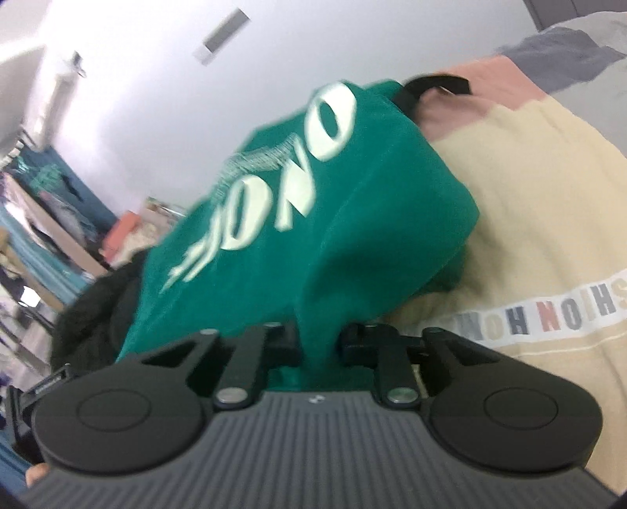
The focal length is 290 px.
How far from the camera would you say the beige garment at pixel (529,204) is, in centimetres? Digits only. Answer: 17.5
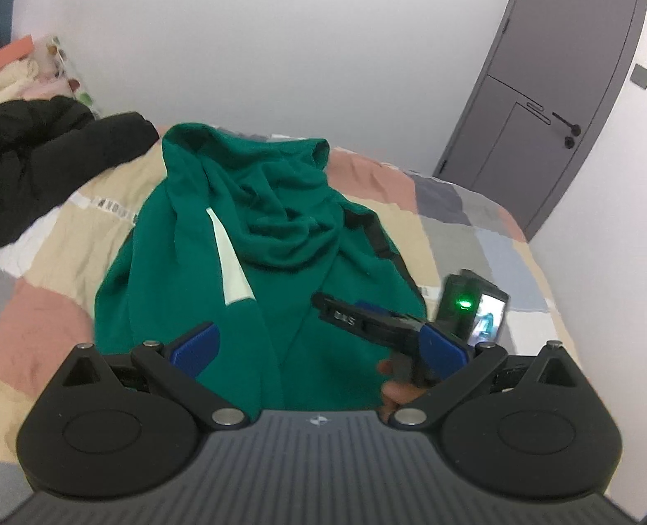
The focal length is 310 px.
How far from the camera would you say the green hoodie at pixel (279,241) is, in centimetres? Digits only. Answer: 46.1
